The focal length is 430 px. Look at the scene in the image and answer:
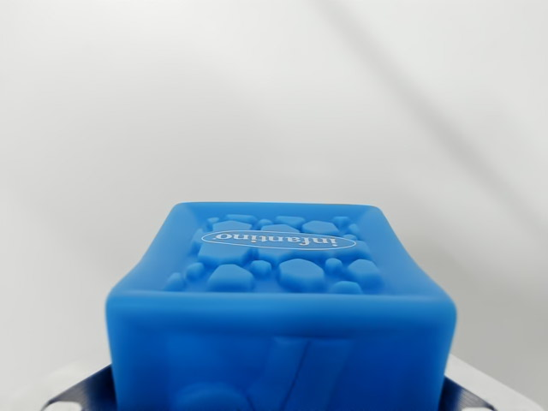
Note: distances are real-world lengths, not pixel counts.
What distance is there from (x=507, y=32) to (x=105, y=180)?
0.179 m

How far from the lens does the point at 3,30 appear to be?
0.572 feet

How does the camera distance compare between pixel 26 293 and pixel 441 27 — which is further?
pixel 26 293

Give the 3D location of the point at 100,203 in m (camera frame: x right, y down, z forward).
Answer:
(-0.081, -0.002, 0.196)

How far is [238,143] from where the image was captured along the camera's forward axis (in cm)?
18.8

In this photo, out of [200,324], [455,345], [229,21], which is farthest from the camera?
[455,345]

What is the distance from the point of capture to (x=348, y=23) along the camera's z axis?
0.174 meters

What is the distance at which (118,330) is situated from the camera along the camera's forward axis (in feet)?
0.235

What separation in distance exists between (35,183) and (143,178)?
48 mm

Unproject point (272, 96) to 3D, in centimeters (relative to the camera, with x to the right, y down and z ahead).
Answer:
(-0.4, -4.6, 18.2)

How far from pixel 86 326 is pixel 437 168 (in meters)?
0.182

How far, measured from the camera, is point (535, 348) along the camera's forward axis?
218 millimetres

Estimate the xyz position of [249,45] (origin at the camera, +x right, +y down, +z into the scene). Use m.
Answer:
(-0.013, -0.065, 0.177)

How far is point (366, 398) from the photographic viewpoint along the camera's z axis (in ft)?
0.253

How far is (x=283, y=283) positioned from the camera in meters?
0.078

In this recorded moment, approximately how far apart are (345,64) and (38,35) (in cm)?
12.4

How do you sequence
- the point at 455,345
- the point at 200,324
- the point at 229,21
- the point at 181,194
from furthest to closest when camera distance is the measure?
the point at 455,345
the point at 181,194
the point at 229,21
the point at 200,324

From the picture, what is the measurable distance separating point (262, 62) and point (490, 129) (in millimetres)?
101

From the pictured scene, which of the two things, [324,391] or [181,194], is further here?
[181,194]

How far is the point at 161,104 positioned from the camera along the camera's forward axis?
0.601 feet

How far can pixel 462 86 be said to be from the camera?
182 millimetres

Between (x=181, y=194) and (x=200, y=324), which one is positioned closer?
(x=200, y=324)

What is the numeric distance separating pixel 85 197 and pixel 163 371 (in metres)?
0.142
